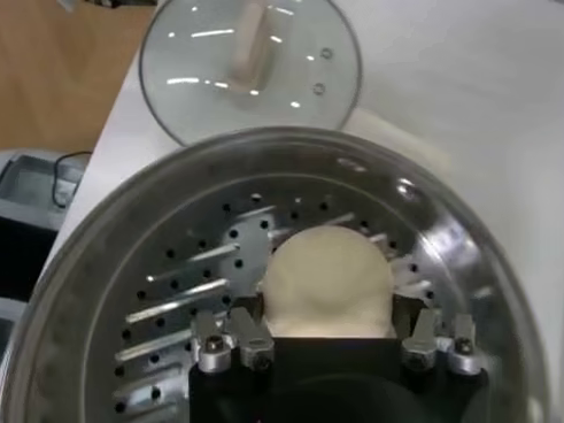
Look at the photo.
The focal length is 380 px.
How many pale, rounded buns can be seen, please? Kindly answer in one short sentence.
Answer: There is one pale, rounded bun.
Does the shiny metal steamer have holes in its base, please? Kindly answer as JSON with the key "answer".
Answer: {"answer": "yes"}
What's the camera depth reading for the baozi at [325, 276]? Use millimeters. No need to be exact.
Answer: 212
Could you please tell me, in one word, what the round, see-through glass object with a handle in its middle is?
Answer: Lid
